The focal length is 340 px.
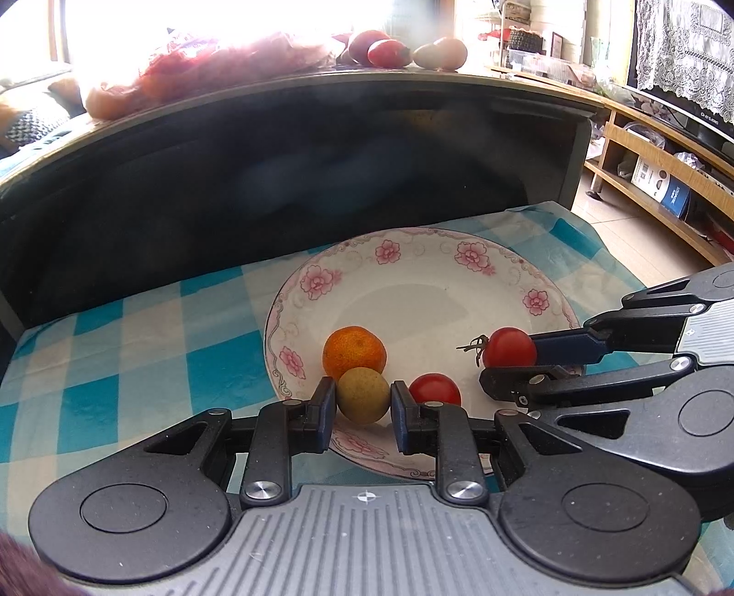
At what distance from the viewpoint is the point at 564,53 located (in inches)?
43.91

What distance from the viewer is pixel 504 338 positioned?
168mm

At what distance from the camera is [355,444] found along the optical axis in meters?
0.137

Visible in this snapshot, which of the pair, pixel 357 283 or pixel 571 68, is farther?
pixel 571 68

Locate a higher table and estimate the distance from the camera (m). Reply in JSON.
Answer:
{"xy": [320, 160], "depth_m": 0.226}

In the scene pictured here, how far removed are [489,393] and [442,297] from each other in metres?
0.083

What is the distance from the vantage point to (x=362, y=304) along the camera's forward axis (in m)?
0.223

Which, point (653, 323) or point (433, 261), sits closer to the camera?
point (653, 323)

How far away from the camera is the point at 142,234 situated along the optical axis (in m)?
0.212

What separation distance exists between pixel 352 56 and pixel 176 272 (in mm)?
254

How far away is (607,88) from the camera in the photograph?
0.878m

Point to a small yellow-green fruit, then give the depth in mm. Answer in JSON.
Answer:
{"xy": [362, 394], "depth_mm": 139}

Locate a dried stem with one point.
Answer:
[479,345]

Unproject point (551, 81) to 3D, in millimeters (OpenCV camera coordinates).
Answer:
(764, -938, 1019)

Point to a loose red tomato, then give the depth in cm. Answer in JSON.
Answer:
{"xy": [435, 389], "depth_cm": 15.3}

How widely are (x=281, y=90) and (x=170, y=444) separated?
0.197m

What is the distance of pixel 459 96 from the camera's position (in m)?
0.216

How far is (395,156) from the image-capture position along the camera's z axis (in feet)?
0.798

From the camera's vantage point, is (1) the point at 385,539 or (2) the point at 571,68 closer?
(1) the point at 385,539

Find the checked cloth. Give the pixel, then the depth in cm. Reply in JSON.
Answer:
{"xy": [137, 344], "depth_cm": 20.8}

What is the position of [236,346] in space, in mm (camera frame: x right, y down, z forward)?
(-84, 24, 211)

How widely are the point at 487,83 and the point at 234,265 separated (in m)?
0.248

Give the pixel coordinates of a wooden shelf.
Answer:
[670, 166]
